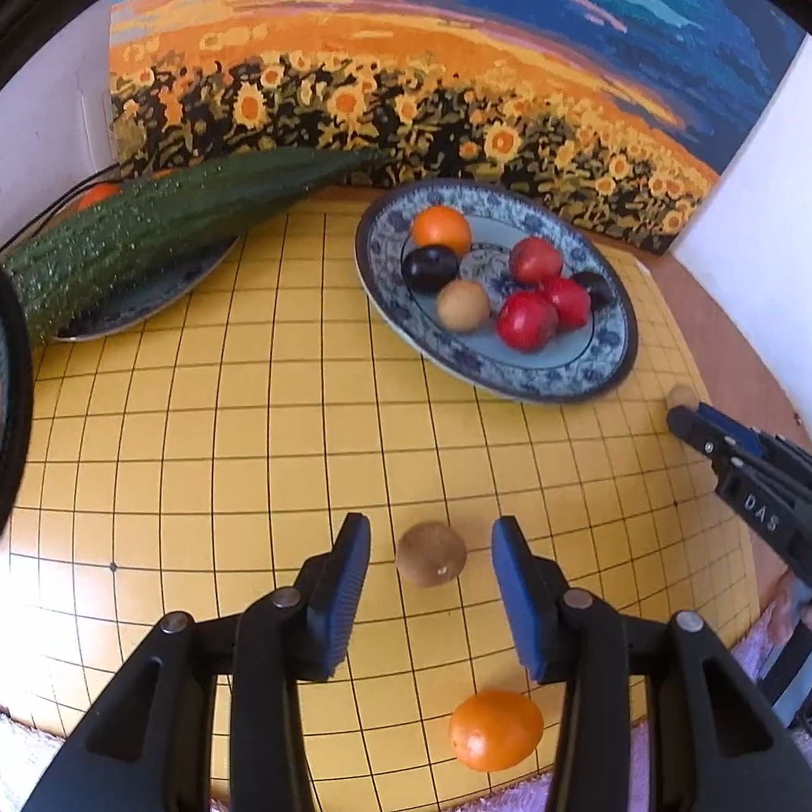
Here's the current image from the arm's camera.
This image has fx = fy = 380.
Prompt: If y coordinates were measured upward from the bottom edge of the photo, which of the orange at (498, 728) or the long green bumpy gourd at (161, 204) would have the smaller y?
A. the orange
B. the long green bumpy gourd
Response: A

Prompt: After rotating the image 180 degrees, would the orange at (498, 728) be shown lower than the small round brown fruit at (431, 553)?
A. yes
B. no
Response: B

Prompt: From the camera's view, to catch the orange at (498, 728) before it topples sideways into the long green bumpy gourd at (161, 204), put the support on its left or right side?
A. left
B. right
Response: A

